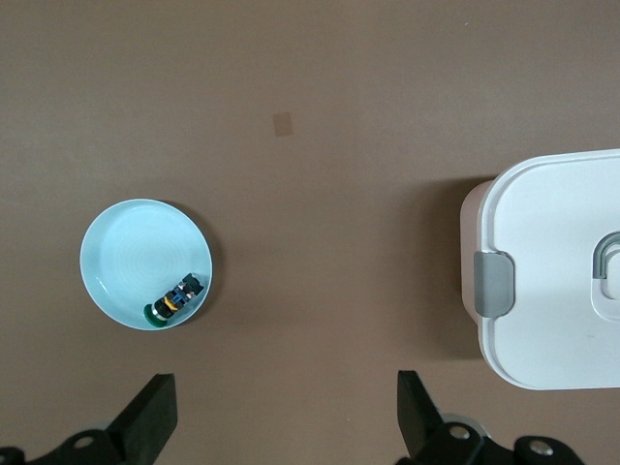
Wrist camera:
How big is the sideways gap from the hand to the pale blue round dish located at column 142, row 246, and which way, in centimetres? left 23.1 centimetres
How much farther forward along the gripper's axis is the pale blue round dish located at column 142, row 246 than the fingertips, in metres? 0.368 metres
